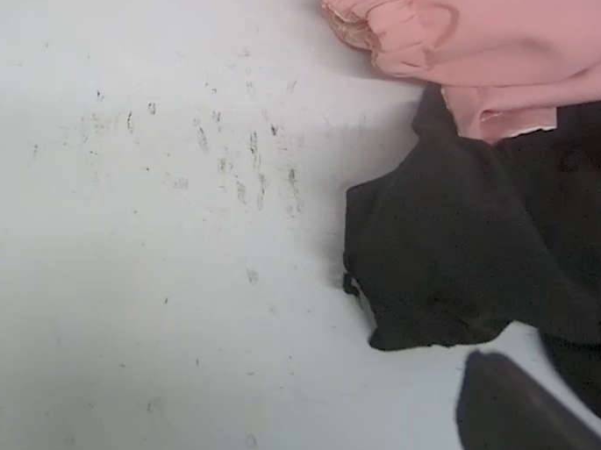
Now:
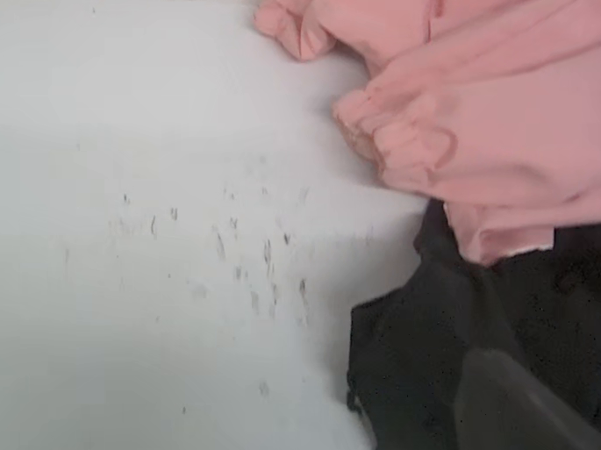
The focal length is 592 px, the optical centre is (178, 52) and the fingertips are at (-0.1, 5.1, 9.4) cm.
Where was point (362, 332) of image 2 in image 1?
[360, 212]
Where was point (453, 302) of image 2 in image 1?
[459, 173]
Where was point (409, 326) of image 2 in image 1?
[412, 198]
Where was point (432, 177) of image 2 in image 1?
[429, 59]
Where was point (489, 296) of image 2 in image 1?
[495, 170]
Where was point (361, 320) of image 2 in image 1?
[357, 200]
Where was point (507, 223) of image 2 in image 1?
[509, 103]
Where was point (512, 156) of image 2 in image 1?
[518, 29]
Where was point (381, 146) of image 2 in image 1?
[375, 28]
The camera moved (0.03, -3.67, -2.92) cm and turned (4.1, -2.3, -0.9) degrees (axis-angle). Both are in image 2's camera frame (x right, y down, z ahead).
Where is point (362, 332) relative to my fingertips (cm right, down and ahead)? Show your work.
Same point in image 1: (360, 212)
Lens distortion: small, but non-square pixels can throw off triangulation
Depth ~ 25.9 cm
Right of the camera ~ 8.1 cm
Down from the camera ~ 11.5 cm
From the fingertips = (right, down, depth) - fingertips = (8.1, 11.5, 25.9) - (-0.1, 5.1, 9.4) = (8.2, 6.4, 16.5) cm
Would closing now pinch that exact spot? no
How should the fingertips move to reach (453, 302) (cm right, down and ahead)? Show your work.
Same point in image 1: (459, 173)
Lens distortion: small, but non-square pixels can throw off triangulation
Depth ~ 24.7 cm
Right of the camera ~ 11.5 cm
Down from the camera ~ 9.8 cm
From the fingertips = (right, down, depth) - fingertips = (11.5, 9.8, 24.7) - (-0.1, 5.1, 9.4) = (11.6, 4.7, 15.3) cm
Would closing now pinch that exact spot? no
